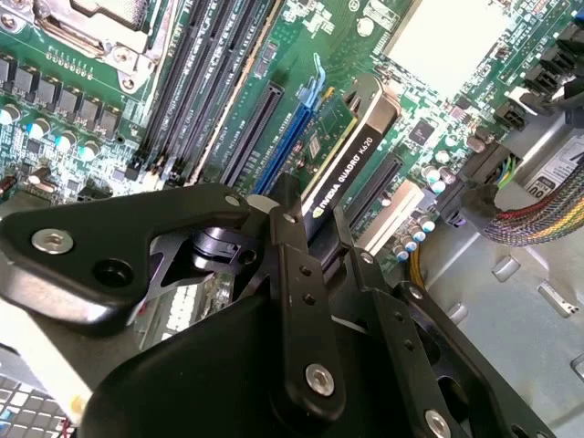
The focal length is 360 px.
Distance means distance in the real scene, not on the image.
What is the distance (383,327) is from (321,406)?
33 mm

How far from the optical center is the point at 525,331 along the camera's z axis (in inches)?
6.65

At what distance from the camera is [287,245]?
0.326ft

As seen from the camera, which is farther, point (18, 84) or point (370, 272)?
point (18, 84)

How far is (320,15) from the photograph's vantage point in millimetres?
175

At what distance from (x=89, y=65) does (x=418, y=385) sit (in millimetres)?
200

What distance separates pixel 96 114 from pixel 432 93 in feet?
0.594

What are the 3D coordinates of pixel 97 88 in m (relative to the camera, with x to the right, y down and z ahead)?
(-0.101, -0.067, 0.186)

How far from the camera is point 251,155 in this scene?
0.210m

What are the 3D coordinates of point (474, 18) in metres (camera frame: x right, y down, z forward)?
(0.090, -0.098, 0.176)

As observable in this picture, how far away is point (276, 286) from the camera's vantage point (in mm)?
85

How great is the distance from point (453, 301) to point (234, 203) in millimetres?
160

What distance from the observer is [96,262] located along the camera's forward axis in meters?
0.066

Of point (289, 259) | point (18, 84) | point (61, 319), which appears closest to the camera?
point (61, 319)

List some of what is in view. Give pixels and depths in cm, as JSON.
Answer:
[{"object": "gpu", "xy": [350, 146], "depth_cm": 12.9}]

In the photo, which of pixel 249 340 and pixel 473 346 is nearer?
pixel 249 340

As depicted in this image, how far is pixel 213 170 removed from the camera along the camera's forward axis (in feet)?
0.698

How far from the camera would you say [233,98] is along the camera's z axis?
0.629ft
